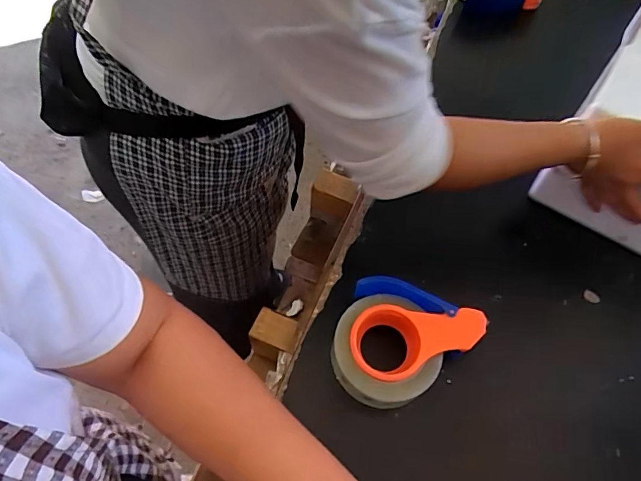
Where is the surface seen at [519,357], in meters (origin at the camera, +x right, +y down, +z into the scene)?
(0.235, 0.139, 0.528)

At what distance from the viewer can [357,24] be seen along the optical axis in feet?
1.004

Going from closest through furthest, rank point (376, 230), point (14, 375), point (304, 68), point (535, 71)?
1. point (14, 375)
2. point (304, 68)
3. point (376, 230)
4. point (535, 71)

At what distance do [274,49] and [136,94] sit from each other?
0.729 ft

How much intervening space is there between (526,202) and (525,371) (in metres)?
0.243

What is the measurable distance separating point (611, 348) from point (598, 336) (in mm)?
18

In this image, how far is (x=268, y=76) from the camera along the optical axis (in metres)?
0.378

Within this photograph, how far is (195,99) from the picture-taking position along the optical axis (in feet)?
1.508

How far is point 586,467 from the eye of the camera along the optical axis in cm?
47.2

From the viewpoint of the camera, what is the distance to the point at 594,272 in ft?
1.881

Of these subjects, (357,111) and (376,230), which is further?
(376,230)

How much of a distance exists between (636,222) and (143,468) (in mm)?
638

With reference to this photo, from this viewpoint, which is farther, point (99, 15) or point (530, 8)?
point (530, 8)

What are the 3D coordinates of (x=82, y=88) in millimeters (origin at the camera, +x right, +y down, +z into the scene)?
(-275, -175, 517)

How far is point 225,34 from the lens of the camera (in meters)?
0.367

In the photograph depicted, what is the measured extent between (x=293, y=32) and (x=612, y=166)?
40.7 centimetres

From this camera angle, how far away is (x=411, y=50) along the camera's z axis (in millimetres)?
345

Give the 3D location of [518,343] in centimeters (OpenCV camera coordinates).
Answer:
(23.8, 12.4, 53.7)

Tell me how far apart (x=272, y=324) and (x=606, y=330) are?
410mm

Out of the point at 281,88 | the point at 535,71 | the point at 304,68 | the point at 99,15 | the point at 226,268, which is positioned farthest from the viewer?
the point at 535,71

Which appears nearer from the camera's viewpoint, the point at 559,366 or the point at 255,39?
the point at 255,39

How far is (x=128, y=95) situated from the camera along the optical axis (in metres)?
0.494

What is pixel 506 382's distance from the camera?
51.3cm
